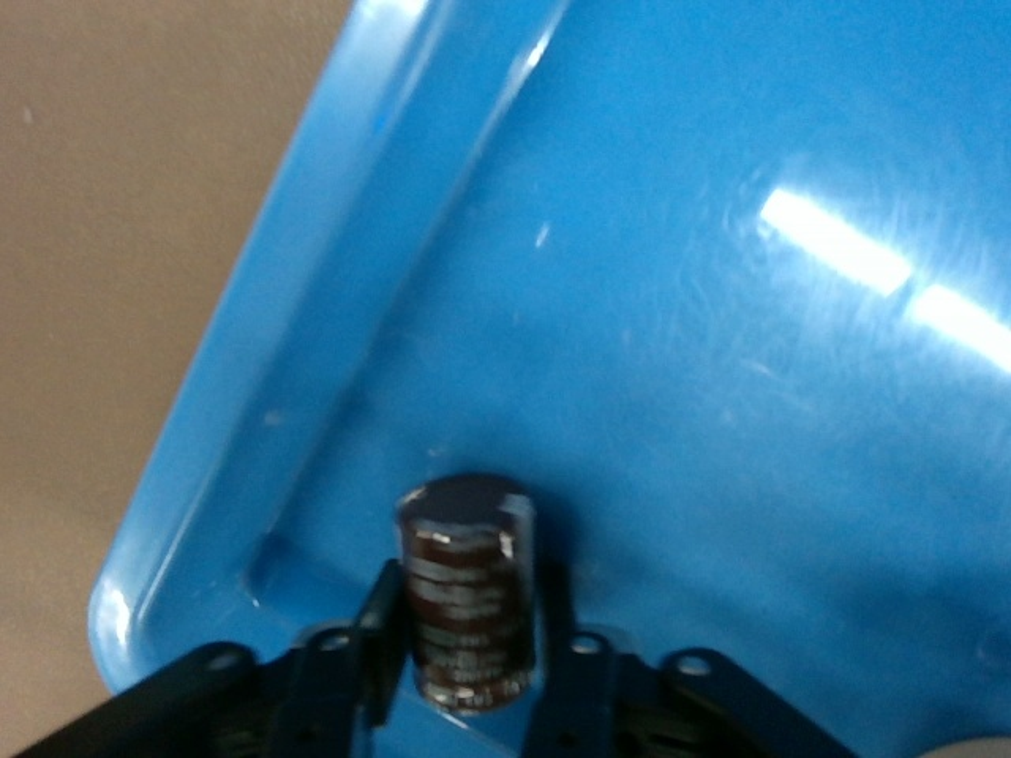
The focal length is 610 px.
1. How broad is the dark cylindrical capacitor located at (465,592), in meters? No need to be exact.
0.03 m.
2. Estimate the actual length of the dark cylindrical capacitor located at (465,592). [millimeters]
53 mm.
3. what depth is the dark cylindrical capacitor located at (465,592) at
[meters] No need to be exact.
0.13 m.
